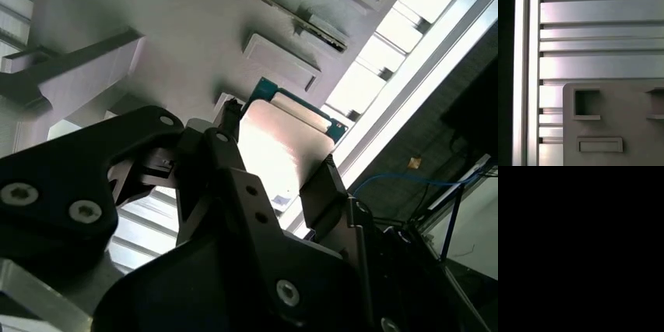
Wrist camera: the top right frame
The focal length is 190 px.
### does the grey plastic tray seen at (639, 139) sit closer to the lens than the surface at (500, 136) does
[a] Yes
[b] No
[a]

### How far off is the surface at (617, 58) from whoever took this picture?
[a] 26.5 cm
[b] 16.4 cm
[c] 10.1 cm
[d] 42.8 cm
[a]

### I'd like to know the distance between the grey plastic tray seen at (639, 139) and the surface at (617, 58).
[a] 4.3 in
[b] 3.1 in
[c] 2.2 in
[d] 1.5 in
[a]

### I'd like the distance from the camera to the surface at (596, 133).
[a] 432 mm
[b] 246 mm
[b]

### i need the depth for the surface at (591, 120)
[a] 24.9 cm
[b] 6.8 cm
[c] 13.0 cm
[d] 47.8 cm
[a]

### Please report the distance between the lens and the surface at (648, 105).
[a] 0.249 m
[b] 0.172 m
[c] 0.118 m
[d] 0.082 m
[a]

